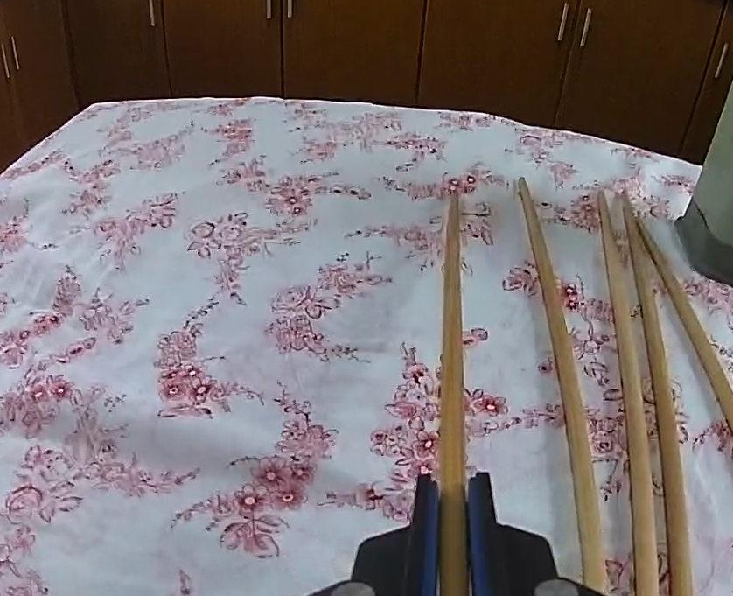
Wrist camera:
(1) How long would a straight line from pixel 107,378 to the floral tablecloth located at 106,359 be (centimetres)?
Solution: roughly 1.1 centimetres
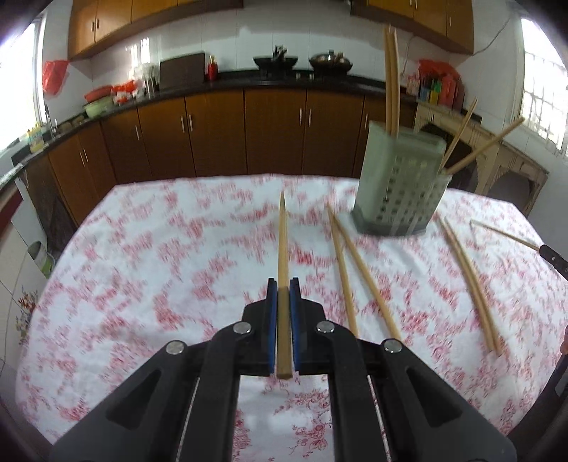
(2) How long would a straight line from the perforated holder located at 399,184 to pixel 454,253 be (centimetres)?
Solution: roughly 16.1 centimetres
